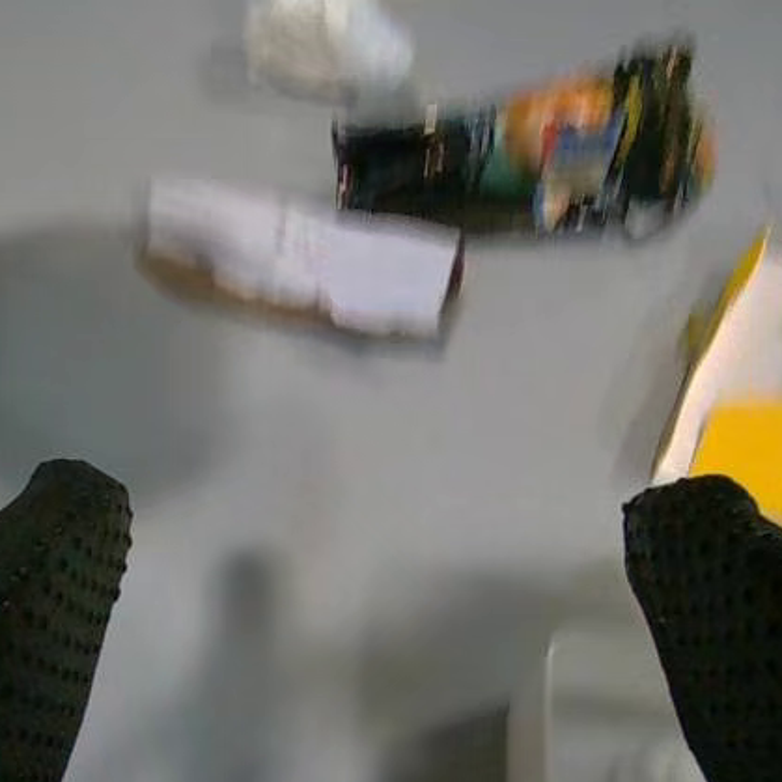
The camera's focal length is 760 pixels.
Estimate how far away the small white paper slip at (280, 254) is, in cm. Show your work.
True size ≈ 8.9 cm
Edges: (142, 224), (452, 292)
Size in the image = √((452 − 142)² + (292 − 224)²) = 317 px
Depth = focal length × true size ÷ size in the image = 760 × 8.9 ÷ 317 = 21.3 cm
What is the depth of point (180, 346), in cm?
20.1
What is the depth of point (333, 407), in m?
0.192
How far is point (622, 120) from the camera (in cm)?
20.6
